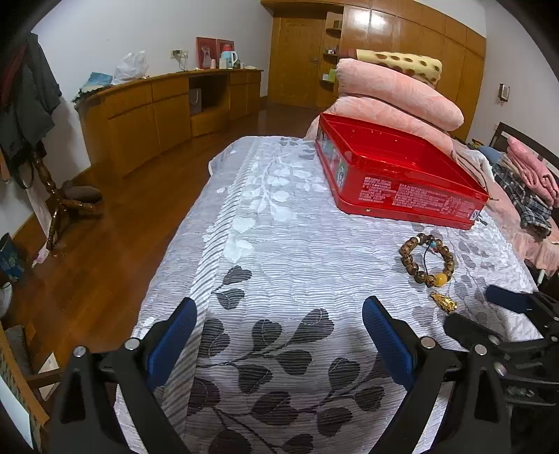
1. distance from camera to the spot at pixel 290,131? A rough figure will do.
roughly 195 centimetres
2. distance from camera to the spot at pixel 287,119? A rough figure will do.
roughly 236 centimetres
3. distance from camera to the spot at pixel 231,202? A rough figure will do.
roughly 22 centimetres
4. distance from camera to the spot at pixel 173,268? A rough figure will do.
roughly 16 centimetres
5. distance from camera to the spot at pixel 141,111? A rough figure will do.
roughly 99 centimetres
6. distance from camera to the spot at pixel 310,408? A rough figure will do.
roughly 9 centimetres
